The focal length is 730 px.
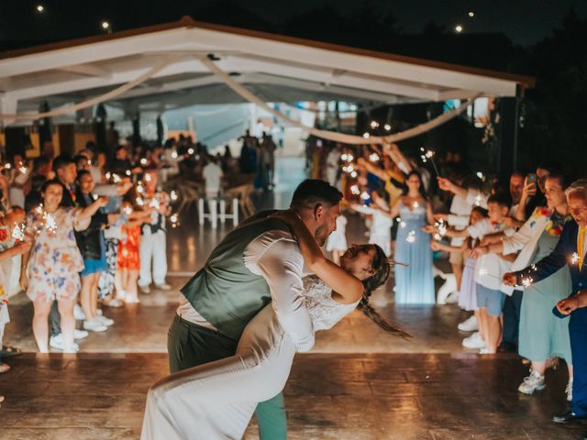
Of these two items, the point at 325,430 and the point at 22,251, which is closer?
the point at 325,430

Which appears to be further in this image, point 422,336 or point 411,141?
point 411,141

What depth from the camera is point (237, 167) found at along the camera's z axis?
1945 cm

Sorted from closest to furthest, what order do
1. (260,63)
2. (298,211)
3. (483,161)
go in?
1. (298,211)
2. (260,63)
3. (483,161)

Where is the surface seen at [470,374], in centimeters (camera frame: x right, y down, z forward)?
(139, 122, 575)

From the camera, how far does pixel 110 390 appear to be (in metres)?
5.34

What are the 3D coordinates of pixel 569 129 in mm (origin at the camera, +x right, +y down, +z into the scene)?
(4602, -1508, 12211)

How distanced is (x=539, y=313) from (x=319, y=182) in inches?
110

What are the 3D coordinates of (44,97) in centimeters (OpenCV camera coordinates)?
(-449, -221, 1317)

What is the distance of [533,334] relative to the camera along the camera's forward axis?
5441 mm

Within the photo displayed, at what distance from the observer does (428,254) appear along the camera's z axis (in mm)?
8531

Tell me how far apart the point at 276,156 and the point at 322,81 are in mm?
23175

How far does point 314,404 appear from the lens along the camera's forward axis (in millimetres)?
5102

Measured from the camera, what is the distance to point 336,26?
201 ft

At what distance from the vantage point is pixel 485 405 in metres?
5.11

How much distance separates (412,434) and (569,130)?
29.4 ft

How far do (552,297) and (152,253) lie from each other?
5369 millimetres

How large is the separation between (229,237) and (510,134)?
6620mm

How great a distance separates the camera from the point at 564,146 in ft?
40.4

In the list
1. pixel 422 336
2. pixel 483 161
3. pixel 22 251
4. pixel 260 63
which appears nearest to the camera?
pixel 22 251

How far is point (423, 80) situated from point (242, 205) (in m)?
6.79

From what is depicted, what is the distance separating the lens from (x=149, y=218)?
8539 millimetres

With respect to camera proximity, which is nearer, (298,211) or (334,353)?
(298,211)
